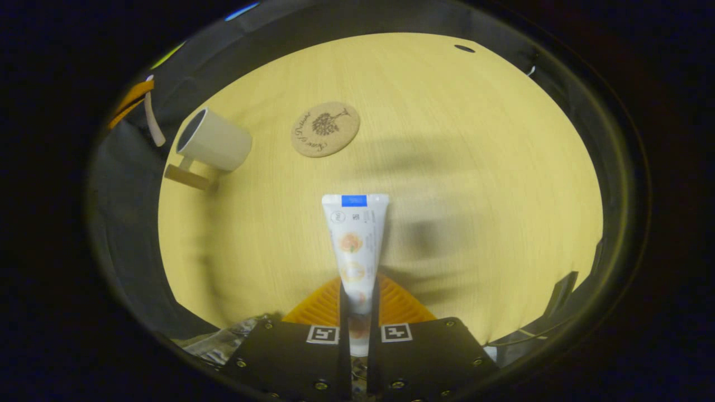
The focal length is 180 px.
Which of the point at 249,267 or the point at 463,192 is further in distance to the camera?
the point at 249,267

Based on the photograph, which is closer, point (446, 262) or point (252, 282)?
point (446, 262)

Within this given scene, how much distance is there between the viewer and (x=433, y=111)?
0.493 feet

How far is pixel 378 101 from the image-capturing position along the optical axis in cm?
16.6

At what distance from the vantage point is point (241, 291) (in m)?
0.170

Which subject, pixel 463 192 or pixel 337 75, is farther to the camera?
pixel 337 75

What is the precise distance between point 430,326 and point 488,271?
9.9cm

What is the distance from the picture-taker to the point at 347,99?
0.568 feet

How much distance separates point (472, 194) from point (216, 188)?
1.035 feet

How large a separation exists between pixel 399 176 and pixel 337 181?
5.4 cm

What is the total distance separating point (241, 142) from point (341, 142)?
139mm

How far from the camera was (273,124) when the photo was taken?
0.192 meters

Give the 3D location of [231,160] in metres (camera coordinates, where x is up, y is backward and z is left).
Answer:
(0.064, -0.178, 0.160)

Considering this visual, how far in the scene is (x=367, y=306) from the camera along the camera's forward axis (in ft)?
0.375

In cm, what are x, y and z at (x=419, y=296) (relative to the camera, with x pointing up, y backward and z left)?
(-8.8, -12.9, -5.2)

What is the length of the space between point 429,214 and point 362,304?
9.6cm

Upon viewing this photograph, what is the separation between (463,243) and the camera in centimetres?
12.9

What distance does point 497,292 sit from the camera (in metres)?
0.112

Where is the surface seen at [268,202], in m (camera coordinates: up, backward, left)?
(0.003, -0.173, 0.095)

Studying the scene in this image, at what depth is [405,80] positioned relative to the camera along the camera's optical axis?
16.5cm

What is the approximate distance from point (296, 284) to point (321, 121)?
7.50 inches
